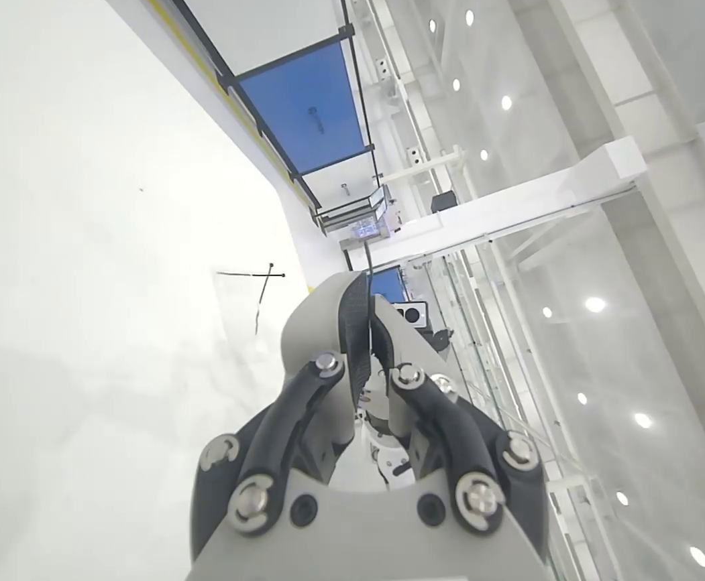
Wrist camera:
### Could you estimate how far point (x=274, y=33) is from the camera?
A) 1.0m
B) 1.9m
B)

### Tell me the depth offset from point (x=68, y=464) to point (x=367, y=214).
A) 2.4m
B) 6.0m
C) 3.8m
C)

### What's the distance to point (x=632, y=465) from the camera position?
A) 5.7m
B) 3.1m
B)

